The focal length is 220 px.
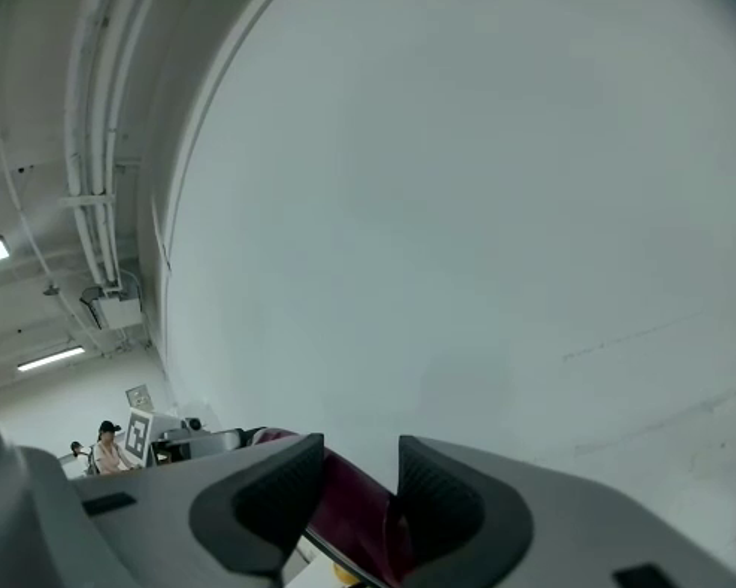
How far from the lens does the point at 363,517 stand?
0.07 metres

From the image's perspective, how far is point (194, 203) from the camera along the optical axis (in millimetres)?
643

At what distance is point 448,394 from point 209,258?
724mm

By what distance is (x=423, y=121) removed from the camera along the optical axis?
0.21m

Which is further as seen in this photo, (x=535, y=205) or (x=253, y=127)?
(x=253, y=127)

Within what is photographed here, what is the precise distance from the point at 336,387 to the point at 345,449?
0.14 metres

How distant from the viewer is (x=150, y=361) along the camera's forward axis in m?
3.29

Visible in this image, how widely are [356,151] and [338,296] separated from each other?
0.19 meters

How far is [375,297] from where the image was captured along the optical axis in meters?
0.28

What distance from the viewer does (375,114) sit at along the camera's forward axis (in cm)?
24.2

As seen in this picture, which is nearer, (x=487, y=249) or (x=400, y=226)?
(x=487, y=249)

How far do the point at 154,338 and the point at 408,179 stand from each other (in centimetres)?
458.4

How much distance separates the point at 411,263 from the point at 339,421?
29.6 cm

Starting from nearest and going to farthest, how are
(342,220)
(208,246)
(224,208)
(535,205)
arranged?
(535,205) < (342,220) < (224,208) < (208,246)

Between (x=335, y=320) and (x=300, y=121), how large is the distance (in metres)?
0.32

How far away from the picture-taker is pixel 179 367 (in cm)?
151.6

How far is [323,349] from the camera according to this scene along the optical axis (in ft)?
1.16

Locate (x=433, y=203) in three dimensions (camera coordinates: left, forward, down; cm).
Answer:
(-6.7, 22.4, -9.3)

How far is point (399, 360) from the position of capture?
0.889 ft

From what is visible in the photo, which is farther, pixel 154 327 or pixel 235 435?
pixel 154 327

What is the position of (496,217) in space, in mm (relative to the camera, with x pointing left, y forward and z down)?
(-117, 191, -72)

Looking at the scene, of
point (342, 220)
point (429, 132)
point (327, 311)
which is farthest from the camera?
point (327, 311)

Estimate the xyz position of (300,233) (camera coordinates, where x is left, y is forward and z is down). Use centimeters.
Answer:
(10.5, 34.5, -9.7)
